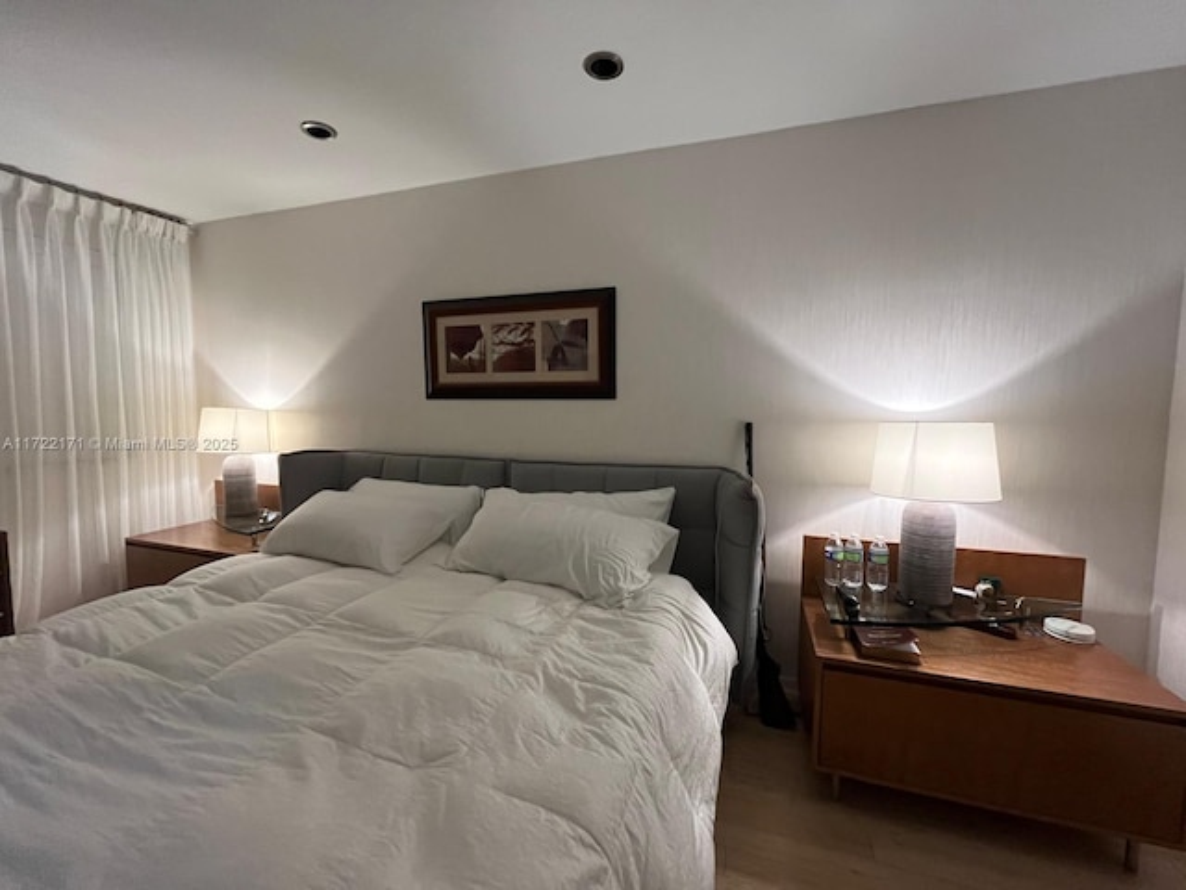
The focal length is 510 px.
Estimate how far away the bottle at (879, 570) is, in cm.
186.1
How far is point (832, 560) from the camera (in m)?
1.91
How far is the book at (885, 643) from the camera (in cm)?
156.7
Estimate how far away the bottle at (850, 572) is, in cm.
187.8
